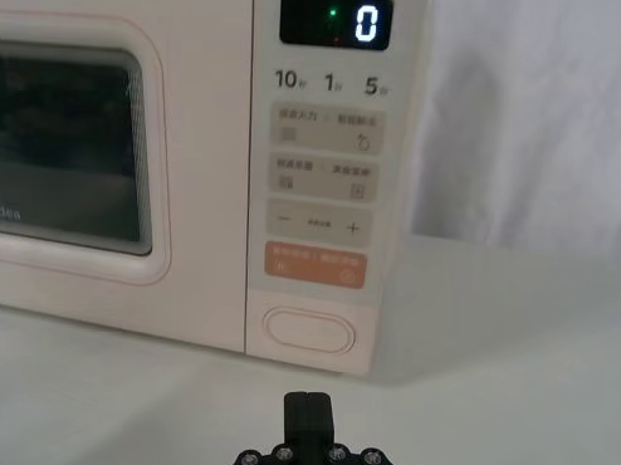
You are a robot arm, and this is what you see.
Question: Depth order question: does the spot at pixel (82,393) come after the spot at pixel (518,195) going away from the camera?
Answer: No

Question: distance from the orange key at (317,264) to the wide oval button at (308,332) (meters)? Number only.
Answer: 0.049

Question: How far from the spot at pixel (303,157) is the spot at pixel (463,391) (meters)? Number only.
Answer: 0.192

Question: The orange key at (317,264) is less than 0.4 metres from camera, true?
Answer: Yes

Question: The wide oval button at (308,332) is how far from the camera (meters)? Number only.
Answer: 0.308

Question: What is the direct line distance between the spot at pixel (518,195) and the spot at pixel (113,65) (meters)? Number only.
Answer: 0.484

